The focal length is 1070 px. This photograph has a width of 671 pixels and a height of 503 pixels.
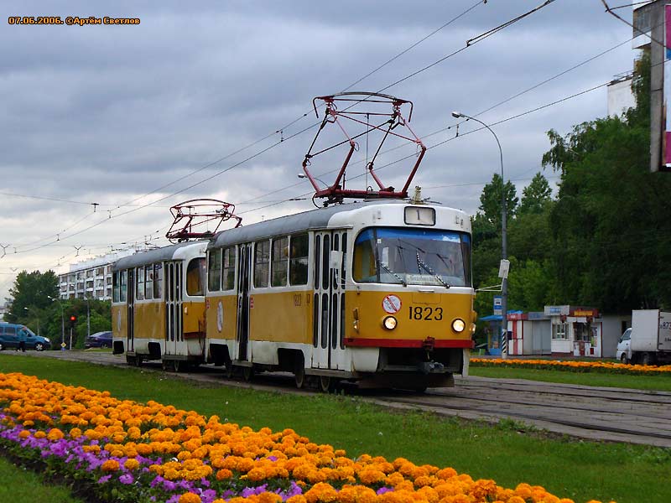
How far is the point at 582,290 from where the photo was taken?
62875mm

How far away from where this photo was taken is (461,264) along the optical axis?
61.0 feet

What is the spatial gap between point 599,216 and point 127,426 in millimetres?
49126

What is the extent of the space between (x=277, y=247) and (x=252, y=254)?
1531 millimetres

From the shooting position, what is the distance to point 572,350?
2456 inches

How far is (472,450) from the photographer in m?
10.3

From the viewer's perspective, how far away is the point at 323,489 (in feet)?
22.1

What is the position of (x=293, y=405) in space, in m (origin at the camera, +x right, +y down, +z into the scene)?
(-0.60, 2.24, 15.59)

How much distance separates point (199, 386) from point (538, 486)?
14168 millimetres

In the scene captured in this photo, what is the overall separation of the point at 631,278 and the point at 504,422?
45.9 metres

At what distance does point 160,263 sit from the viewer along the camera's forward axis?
30.5m

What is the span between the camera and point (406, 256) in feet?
59.4

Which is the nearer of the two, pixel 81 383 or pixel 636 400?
pixel 636 400

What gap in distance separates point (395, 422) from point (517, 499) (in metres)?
6.42

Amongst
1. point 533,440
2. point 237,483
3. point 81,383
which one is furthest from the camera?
point 81,383

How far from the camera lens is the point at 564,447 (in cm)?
1041

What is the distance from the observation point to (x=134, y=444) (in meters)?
9.14

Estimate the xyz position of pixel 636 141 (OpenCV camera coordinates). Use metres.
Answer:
(14.80, -5.43, 52.69)

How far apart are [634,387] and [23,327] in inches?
1934

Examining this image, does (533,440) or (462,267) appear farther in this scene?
(462,267)

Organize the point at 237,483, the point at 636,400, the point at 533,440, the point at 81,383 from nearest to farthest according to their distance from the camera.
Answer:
the point at 237,483
the point at 533,440
the point at 636,400
the point at 81,383

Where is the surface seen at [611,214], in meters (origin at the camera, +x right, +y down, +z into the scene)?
(14.18, -1.92, 54.94)

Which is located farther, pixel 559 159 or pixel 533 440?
pixel 559 159
